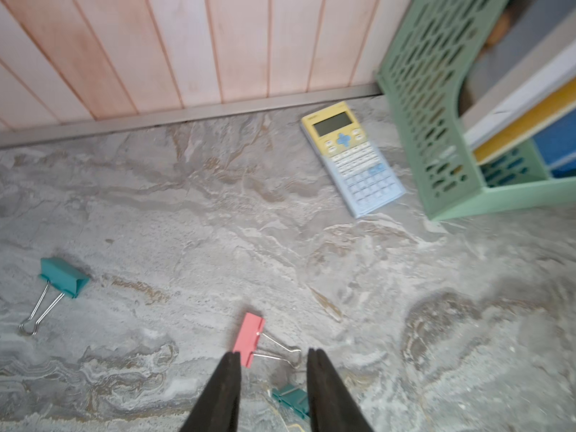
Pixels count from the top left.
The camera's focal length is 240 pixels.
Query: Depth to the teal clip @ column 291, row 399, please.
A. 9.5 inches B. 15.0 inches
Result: A. 9.5 inches
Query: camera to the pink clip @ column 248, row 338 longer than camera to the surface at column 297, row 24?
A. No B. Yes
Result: A. No
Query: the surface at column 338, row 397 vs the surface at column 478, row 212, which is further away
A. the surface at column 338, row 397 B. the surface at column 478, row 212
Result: B. the surface at column 478, row 212
